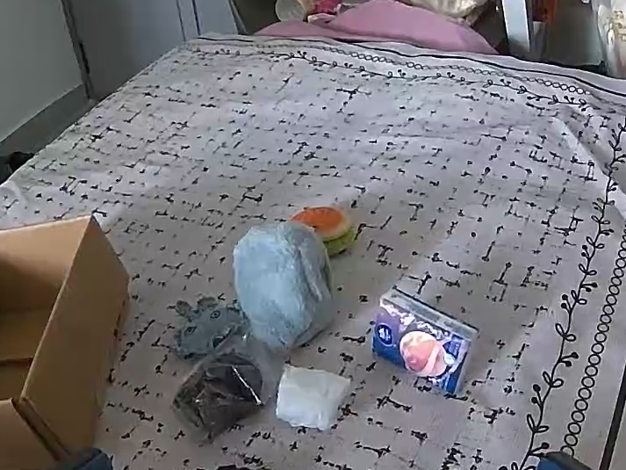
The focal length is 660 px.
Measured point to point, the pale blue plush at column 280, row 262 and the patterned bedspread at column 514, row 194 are 28 cm apart.
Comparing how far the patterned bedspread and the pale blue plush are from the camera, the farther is the patterned bedspread.
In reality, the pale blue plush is 7 cm wide.
